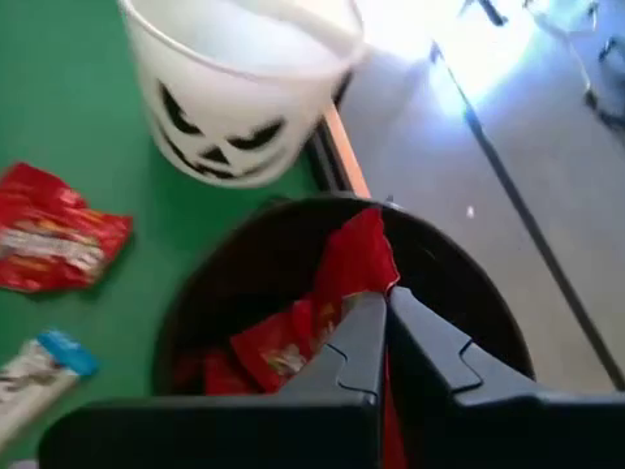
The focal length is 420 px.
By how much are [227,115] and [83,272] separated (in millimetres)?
119

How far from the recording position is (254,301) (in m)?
0.204

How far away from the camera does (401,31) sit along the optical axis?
2.277 metres

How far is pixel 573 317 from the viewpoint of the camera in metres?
1.509

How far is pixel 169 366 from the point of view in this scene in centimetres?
14.6

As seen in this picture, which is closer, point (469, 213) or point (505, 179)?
point (469, 213)

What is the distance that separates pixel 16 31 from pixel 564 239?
1912 mm

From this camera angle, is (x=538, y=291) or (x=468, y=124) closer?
(x=538, y=291)

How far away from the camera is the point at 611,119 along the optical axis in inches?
95.88

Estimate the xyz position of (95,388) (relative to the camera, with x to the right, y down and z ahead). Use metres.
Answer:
(-0.112, 0.080, 0.230)

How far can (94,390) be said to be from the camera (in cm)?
22.9

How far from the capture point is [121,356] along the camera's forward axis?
0.241m

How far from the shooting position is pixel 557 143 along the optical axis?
2.109 metres

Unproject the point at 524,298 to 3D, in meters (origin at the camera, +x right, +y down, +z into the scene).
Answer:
(0.776, 0.236, 1.487)

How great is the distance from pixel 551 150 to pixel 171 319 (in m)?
2.344

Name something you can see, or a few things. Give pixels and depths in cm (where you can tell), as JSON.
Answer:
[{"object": "white bucket", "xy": [245, 78], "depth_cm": 22.2}, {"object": "red packet", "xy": [347, 282]}, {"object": "black bucket", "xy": [458, 306], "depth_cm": 20.0}]

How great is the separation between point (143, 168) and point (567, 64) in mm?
3140

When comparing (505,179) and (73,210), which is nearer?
(73,210)
